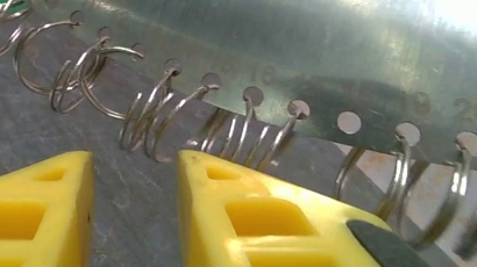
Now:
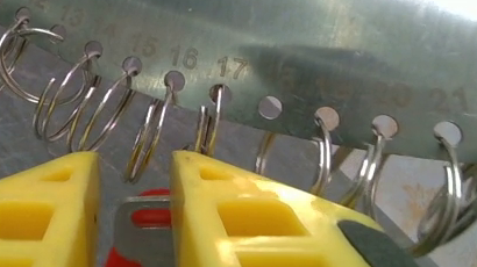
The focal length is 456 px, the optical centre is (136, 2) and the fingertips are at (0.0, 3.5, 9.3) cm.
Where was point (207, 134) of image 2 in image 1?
[280, 148]
